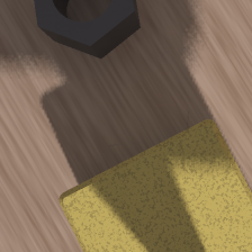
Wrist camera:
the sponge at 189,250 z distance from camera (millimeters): 136
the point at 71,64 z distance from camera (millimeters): 183
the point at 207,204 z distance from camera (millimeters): 137
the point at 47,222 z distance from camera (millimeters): 179
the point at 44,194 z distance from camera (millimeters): 180
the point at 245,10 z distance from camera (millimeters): 174
